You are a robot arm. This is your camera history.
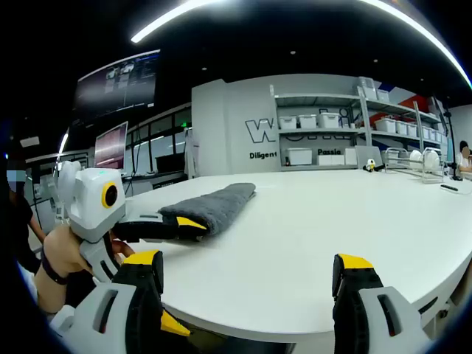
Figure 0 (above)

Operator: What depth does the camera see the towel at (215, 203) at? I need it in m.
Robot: 0.32 meters
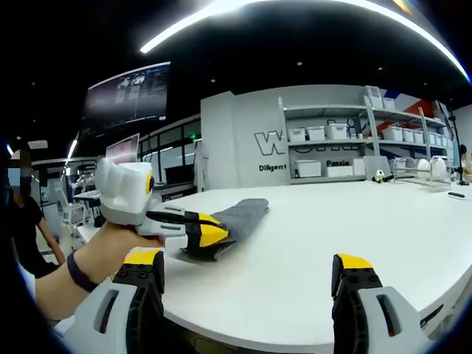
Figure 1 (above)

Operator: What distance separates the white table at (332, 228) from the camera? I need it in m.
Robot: 0.31 meters
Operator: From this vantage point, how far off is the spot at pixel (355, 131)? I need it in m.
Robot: 2.36 meters
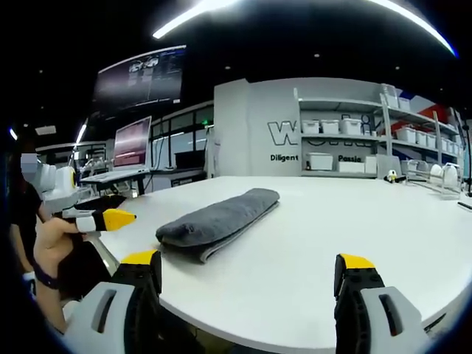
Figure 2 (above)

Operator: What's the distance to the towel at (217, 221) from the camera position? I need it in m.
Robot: 0.24 meters
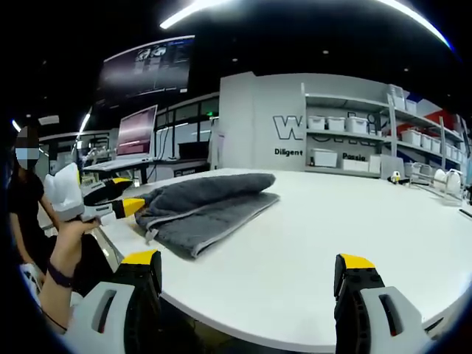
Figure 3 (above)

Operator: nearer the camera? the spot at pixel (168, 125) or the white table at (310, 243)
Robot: the white table at (310, 243)
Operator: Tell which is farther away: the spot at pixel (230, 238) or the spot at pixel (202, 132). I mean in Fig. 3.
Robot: the spot at pixel (202, 132)
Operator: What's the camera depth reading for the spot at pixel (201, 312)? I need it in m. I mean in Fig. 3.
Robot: 0.10 meters
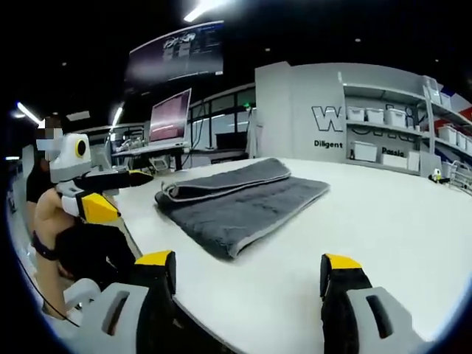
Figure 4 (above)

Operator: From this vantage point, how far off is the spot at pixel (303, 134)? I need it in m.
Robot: 2.67 meters
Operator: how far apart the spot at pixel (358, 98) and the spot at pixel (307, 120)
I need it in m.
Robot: 1.12 meters
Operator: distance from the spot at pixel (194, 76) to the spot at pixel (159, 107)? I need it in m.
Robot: 0.29 meters
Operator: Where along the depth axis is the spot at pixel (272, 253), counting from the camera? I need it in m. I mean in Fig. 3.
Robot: 0.21 meters
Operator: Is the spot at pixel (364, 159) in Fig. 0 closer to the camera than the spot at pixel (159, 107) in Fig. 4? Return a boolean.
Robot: false
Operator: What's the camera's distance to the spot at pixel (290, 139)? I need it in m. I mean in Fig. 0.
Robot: 2.74 meters
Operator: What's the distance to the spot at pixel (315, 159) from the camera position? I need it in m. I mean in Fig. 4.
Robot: 2.65 meters
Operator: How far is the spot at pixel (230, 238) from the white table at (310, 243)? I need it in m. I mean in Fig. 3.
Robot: 0.13 meters
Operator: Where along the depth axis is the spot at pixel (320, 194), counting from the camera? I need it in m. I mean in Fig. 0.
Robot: 0.46 meters
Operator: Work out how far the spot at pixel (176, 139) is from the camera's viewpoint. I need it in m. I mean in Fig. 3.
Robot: 4.22 meters
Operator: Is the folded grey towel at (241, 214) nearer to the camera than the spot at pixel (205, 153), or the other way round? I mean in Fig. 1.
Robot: the folded grey towel at (241, 214)
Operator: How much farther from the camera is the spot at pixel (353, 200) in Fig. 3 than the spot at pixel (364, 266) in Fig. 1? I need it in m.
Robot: 0.37 meters
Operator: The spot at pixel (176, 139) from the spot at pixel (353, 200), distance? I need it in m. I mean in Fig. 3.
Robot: 4.73 meters
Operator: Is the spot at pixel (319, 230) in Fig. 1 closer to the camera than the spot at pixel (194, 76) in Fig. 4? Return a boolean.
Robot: true
